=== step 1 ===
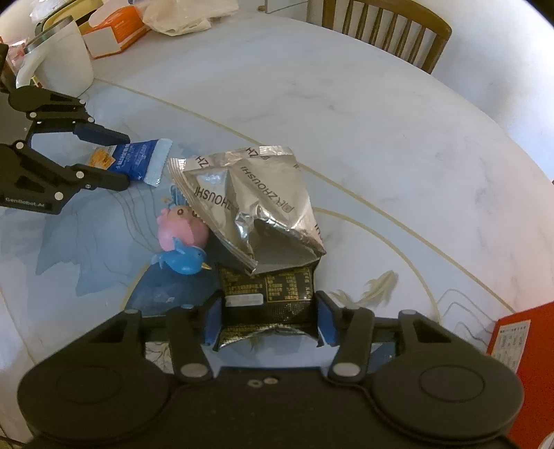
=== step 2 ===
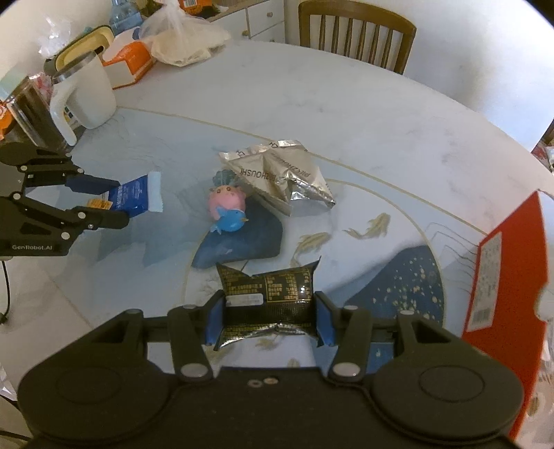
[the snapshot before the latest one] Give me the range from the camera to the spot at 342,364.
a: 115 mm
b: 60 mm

b

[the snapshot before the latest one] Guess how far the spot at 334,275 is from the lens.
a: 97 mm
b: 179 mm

b

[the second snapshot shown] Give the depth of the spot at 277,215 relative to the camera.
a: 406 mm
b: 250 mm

b

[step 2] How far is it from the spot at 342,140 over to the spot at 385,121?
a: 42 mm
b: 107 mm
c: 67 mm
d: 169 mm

b

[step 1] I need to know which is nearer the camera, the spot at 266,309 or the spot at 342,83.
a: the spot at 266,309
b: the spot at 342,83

a

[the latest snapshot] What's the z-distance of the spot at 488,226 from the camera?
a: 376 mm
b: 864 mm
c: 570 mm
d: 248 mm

d

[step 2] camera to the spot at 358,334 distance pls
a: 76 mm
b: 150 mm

a

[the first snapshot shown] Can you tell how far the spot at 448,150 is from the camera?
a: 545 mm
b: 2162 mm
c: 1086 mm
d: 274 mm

d

